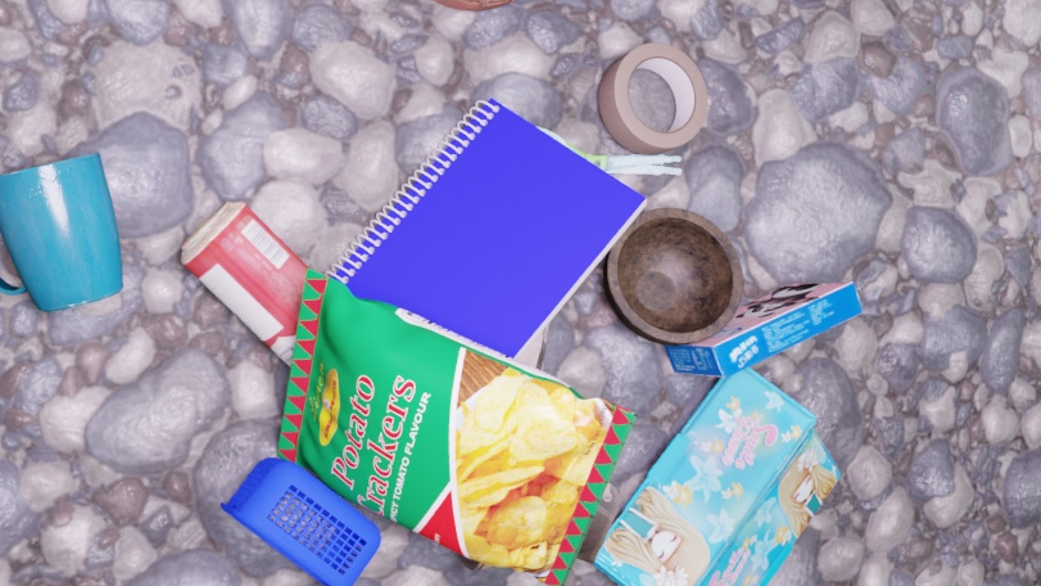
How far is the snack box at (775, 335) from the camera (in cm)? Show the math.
Opposite edges: (673, 369), (854, 282)
Real size parallel to the image plane: about 18.0 cm
Size in the image = sqrt((854 - 673)^2 + (369 - 282)^2) = 201 px
Focal length: about 1180 px
Distance = focal length * real size / size in the image = 1180 * 18.0 / 201 = 105.7 cm
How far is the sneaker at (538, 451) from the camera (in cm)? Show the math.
Opposite edges: (552, 378), (478, 562)
Real size parallel to the image plane: about 16.6 cm
Size in the image = sqrt((552 - 478)^2 + (562 - 378)^2) = 198 px
Distance = focal length * real size / size in the image = 1180 * 16.6 / 198 = 98.9 cm
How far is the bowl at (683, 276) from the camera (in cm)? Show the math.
Opposite edges: (605, 277), (743, 277)
Real size parallel to the image plane: about 12.1 cm
Size in the image = 743 - 605 = 138 px
Distance = focal length * real size / size in the image = 1180 * 12.1 / 138 = 103.5 cm
